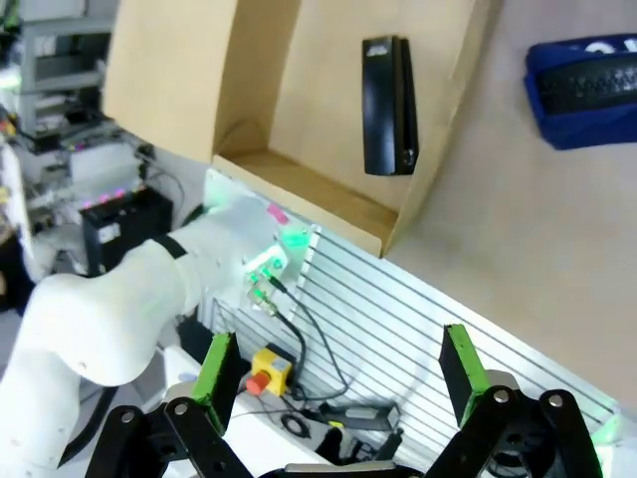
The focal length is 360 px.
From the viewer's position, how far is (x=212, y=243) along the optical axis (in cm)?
51.3

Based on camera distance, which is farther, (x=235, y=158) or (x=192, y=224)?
(x=192, y=224)

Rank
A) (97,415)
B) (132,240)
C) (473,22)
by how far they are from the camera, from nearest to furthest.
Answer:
(473,22)
(97,415)
(132,240)

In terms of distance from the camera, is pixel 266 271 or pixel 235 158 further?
pixel 266 271

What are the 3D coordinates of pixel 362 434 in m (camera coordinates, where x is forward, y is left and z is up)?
(0.668, -0.092, -0.381)

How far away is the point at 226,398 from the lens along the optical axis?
11.8 cm

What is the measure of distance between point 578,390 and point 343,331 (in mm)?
411

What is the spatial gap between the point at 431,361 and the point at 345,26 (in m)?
0.491

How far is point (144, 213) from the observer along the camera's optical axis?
1834 millimetres

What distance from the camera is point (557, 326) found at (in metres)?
0.285

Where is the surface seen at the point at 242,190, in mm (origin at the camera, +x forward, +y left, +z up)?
(608, 128, 97)

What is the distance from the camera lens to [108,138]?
1.843 m

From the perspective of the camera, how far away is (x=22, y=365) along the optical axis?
307mm

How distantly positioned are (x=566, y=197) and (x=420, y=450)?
59.0 centimetres

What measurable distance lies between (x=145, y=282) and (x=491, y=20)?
45.1 centimetres

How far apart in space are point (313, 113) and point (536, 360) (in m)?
0.453

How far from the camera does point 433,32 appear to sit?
0.253 m

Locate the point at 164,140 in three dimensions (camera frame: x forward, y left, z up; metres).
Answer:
(0.338, 0.156, 0.108)

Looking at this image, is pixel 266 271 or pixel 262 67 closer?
pixel 262 67

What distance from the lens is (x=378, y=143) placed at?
27.3 cm

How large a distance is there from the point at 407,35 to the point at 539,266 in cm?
23.1

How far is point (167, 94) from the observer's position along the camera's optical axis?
315mm

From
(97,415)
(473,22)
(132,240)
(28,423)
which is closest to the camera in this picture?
(473,22)
